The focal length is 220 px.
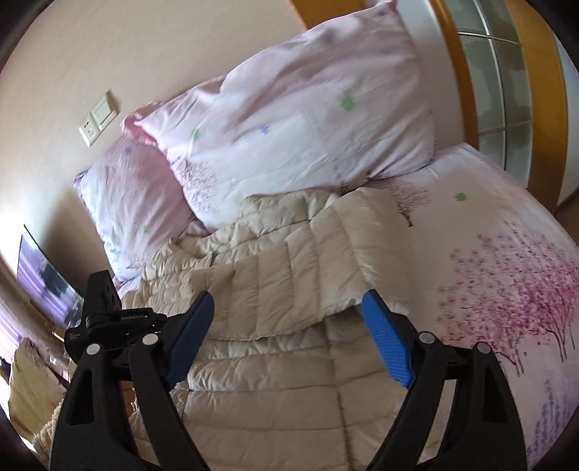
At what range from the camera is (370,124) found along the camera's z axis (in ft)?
1.009

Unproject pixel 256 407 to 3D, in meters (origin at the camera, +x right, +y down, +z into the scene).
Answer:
(-0.032, 0.177, 0.179)

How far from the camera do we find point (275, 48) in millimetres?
238

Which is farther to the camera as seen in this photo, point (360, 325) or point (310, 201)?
point (310, 201)

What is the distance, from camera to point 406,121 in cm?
31.3

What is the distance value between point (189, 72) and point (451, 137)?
69.2 centimetres

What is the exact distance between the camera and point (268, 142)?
0.333 meters

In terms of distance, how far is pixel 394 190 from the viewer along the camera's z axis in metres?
0.343

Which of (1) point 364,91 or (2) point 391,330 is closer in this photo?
(2) point 391,330

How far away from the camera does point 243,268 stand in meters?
0.318

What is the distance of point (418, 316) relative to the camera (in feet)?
0.617

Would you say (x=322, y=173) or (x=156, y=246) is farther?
(x=156, y=246)

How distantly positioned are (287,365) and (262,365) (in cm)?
3.0

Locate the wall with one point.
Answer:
(127,47)

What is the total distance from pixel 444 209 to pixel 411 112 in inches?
7.52

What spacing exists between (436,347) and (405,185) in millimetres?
340

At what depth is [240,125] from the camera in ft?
1.037

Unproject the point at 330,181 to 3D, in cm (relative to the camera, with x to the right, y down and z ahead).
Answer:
(7.8, -9.9, 38.3)
